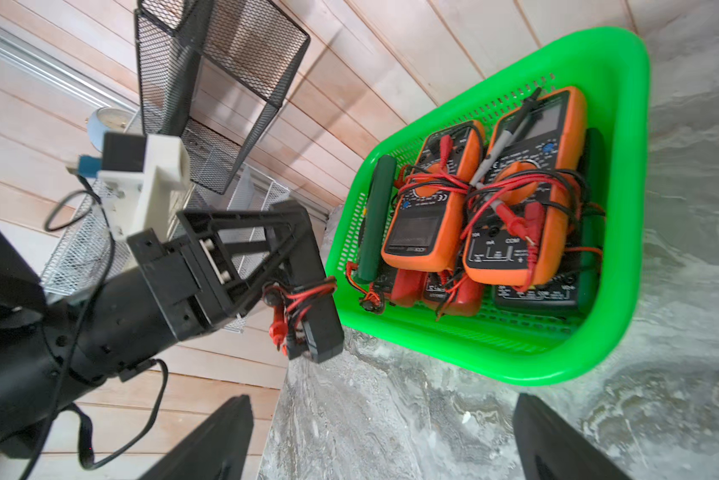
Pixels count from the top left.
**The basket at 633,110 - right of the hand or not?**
yes

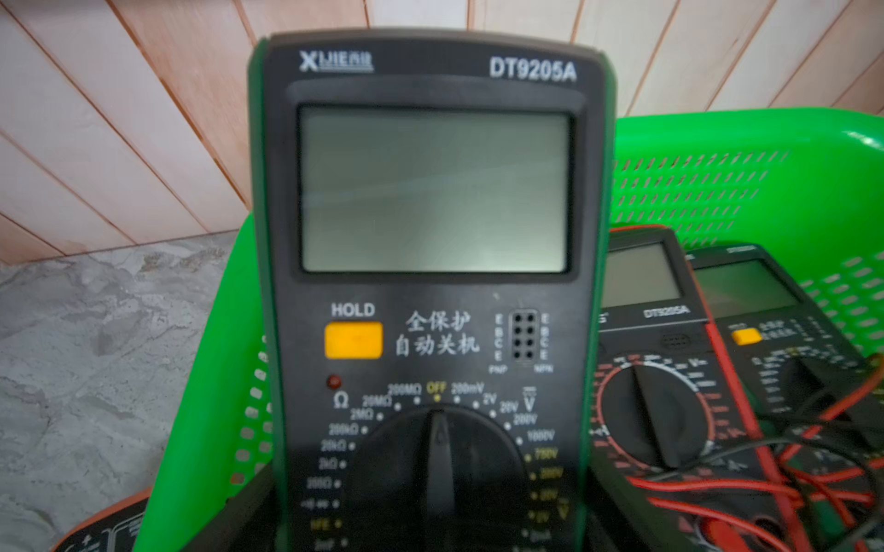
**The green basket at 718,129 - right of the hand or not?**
yes

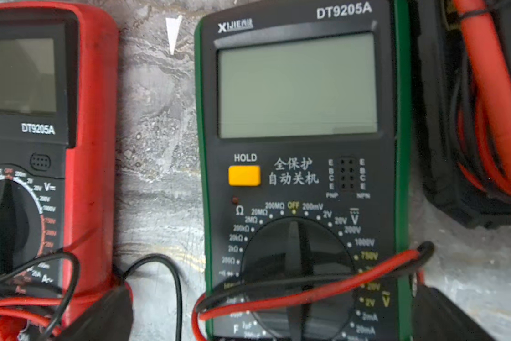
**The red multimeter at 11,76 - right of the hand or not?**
no

